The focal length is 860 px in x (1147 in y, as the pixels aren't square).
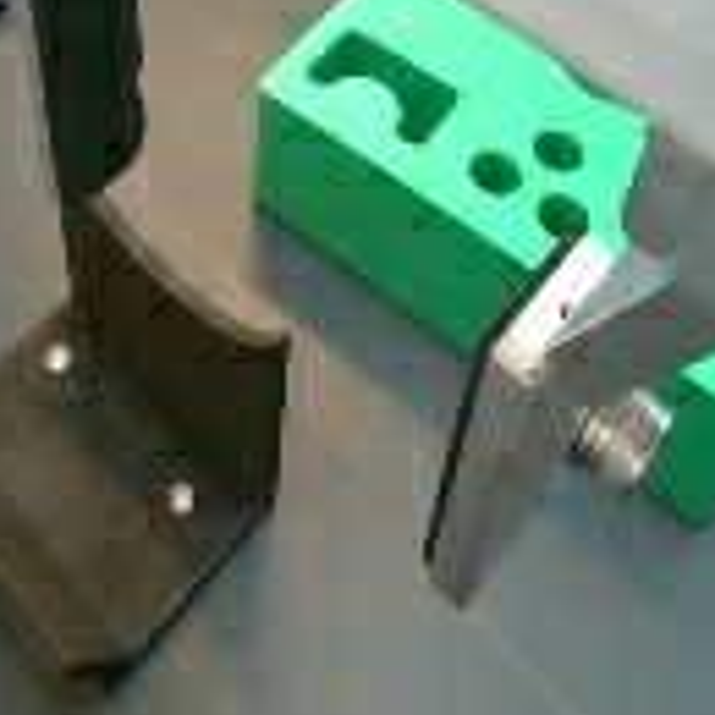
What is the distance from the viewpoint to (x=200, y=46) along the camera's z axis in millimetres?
490

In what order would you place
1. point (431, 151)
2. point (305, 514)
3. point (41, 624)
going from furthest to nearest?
point (431, 151) > point (305, 514) > point (41, 624)

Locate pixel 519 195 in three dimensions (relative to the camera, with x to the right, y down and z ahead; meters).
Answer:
(0.065, -0.049, 0.376)

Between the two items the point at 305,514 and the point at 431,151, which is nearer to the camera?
the point at 305,514

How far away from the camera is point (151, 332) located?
337 mm

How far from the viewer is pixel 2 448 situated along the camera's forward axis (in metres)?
0.328

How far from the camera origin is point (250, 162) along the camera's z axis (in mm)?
445

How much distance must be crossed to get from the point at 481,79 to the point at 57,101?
28.9 centimetres

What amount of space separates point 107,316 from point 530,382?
0.908 ft

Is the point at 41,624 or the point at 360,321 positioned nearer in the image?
the point at 41,624

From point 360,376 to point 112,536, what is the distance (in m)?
0.123

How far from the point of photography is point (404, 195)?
14.73 inches

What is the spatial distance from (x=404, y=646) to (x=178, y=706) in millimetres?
85

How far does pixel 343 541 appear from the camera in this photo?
13.28 inches

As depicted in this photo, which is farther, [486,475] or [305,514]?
[305,514]

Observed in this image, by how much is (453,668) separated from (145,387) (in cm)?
15.0

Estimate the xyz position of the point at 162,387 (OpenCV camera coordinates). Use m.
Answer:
(-0.081, 0.009, 0.349)

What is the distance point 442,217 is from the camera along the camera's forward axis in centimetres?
36.8

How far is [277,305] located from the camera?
1.302 feet

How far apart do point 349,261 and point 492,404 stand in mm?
297

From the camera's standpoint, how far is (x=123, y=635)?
11.62 inches

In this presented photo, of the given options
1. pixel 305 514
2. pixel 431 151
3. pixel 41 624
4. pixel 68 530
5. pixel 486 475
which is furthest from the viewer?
pixel 431 151

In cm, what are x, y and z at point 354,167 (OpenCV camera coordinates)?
(-0.3, -6.0, 38.3)
